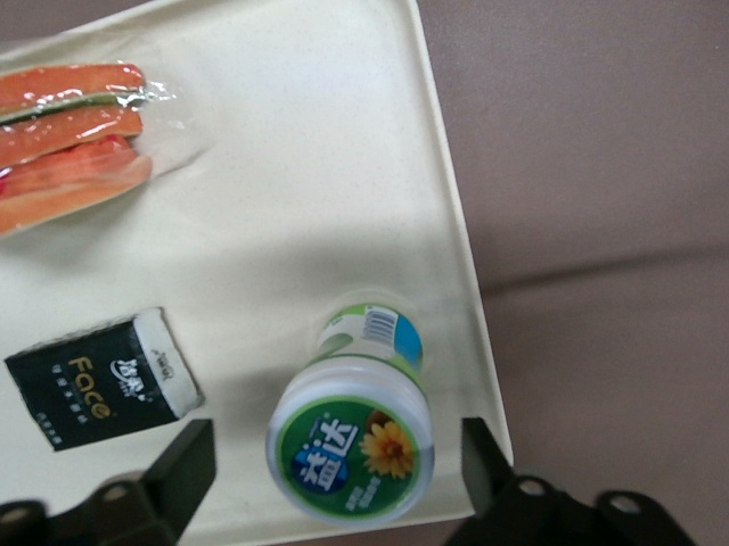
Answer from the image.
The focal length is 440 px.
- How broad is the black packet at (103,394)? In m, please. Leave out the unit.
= 0.052
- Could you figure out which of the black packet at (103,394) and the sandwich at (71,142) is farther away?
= black packet
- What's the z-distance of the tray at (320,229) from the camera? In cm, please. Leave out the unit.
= 20.3
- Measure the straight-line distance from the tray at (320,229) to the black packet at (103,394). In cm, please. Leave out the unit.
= 12.8
